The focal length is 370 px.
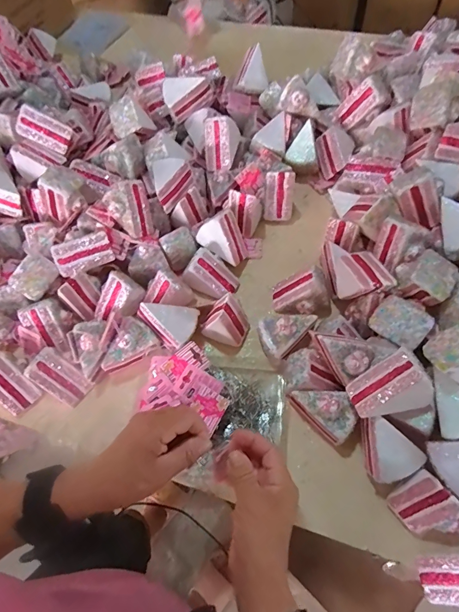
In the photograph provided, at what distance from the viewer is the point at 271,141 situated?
2.452 ft

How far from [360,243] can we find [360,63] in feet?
1.268

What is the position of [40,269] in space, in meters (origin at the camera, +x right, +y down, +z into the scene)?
(-0.308, -0.058, 0.599)

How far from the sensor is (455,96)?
65.5 centimetres

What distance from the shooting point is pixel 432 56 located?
80.3 cm

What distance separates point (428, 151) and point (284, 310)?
35.7cm

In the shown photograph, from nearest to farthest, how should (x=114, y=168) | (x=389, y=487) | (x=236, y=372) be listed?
(x=389, y=487), (x=236, y=372), (x=114, y=168)

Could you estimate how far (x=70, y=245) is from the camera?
1.980ft

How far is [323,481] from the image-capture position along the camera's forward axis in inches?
19.31

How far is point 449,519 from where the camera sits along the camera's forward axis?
0.403 meters

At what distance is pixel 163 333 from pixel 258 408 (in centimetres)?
18.2

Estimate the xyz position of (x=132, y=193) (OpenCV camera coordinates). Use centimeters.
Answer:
(-16.4, -18.9, 62.4)

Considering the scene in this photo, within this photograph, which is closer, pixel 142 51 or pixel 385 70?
pixel 385 70

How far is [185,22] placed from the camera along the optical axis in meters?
1.085

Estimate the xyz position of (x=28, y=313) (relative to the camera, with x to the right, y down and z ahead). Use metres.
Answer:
(-0.319, 0.012, 0.579)

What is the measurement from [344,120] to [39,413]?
0.805m

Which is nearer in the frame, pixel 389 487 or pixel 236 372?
pixel 389 487

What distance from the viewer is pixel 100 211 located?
622mm

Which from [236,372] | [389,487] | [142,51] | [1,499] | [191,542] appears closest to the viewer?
[1,499]

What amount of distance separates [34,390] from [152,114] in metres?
0.601

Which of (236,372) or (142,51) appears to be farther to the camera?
(142,51)

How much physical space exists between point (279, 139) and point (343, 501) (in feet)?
2.144

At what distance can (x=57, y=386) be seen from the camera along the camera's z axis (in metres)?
0.560
